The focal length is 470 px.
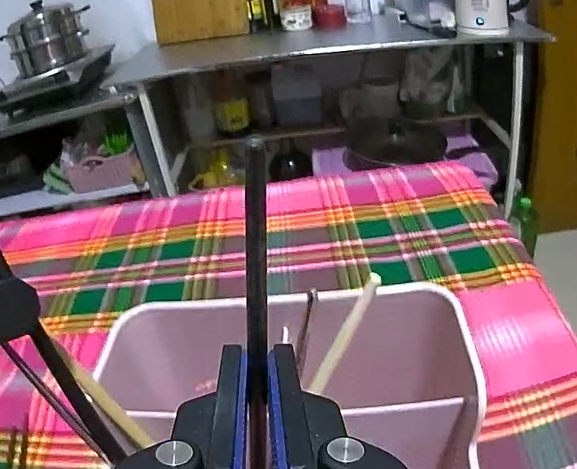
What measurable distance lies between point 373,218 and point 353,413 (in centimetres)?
34.6

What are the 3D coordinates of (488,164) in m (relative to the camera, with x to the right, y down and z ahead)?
(0.600, -0.208, 1.305)

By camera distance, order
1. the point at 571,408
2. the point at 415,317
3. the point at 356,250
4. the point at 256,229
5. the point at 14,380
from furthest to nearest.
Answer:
the point at 356,250 → the point at 14,380 → the point at 571,408 → the point at 415,317 → the point at 256,229

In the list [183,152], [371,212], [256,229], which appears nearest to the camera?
[256,229]

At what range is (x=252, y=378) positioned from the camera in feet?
0.363

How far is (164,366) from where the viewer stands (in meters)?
0.220

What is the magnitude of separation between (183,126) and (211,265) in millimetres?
1114

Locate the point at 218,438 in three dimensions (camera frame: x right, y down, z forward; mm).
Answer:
(-13, 39, 84)

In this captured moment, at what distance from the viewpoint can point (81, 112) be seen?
3.660 ft

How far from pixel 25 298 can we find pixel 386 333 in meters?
0.148

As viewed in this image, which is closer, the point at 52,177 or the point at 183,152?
the point at 52,177

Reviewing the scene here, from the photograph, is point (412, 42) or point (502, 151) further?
point (502, 151)

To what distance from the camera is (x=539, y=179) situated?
1.374m

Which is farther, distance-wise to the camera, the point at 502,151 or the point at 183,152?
the point at 183,152

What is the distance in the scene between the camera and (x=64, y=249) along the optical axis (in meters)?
0.526

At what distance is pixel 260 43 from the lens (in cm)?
124.7

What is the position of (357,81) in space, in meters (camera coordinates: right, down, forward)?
(0.232, -0.505, 1.481)

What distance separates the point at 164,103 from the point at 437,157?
2.628 ft

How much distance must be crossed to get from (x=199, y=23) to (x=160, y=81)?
29.1 centimetres

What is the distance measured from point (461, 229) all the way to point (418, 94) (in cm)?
111.8

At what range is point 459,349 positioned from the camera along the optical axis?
17.3 cm

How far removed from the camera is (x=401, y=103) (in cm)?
146.9

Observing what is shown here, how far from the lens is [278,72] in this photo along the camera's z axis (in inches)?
56.74
